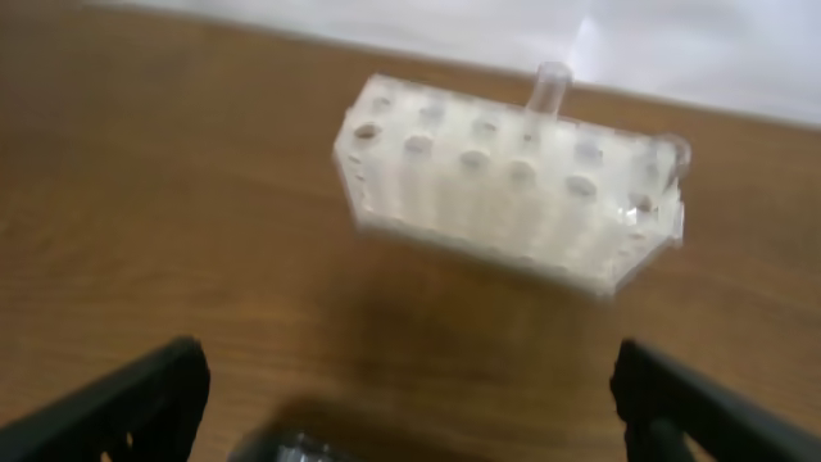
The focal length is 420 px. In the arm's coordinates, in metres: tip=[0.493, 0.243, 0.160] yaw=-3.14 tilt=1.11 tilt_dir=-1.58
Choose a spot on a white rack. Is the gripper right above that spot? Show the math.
White rack: pixel (499, 193)
Going straight down, the gripper lands at: (426, 426)
Error right in the picture ≈ 0.038 m
Error up in the picture ≈ 0.107 m
Picture right, in the arm's axes = (cos(yaw), sin(yaw)) = (cos(-3.14), sin(-3.14)) = (-1.000, -0.002)
Picture up, in the arm's axes = (-sin(yaw), cos(yaw)) = (0.002, -1.000)
Move = error right × picture right + error up × picture up = 0.038 × (-1.000, -0.002) + 0.107 × (0.002, -1.000) = (-0.038, -0.107) m
Target = tip + move = (0.493, 0.243) + (-0.038, -0.107) = (0.455, 0.136) m
Length of the move = √((-0.038)² + (-0.107)²) = 0.114 m
Lined up (within 0.02 m)? 0.114 ≥ 0.02, so no
